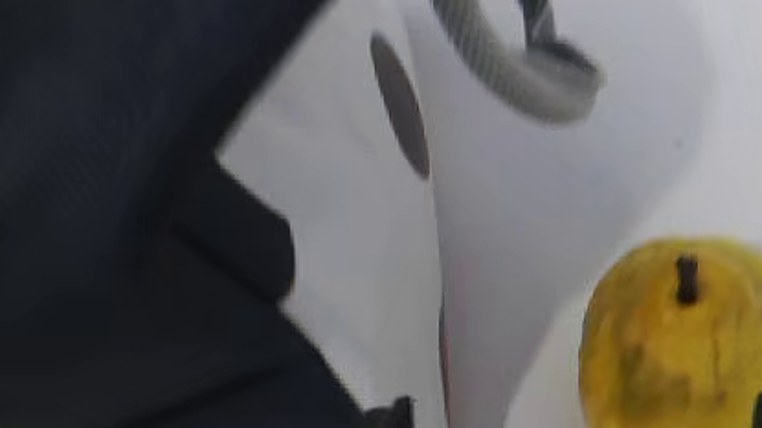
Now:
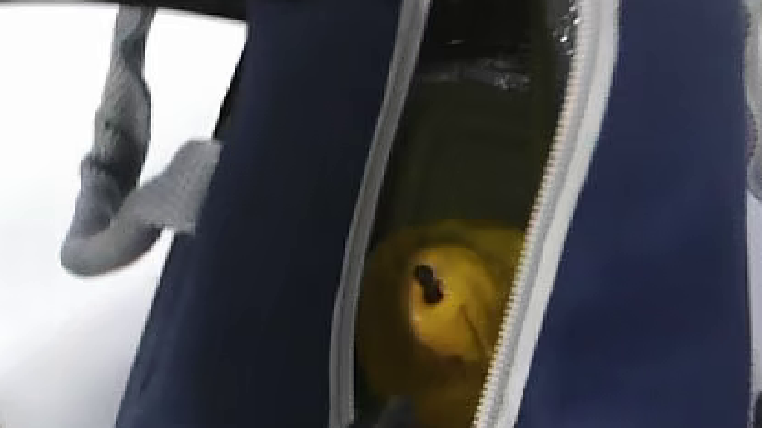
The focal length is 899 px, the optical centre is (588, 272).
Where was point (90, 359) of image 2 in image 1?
out of view
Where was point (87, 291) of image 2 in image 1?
out of view
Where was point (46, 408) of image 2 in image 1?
out of view
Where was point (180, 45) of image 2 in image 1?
out of view
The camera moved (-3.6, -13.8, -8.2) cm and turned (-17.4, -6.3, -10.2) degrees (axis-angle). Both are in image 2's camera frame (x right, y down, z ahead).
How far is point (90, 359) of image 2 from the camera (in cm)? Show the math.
Same point in image 1: out of view, so can't triangulate
Estimated depth ≈ 38.3 cm
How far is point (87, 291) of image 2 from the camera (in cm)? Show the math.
Same point in image 1: out of view, so can't triangulate
Estimated depth ≈ 39.2 cm
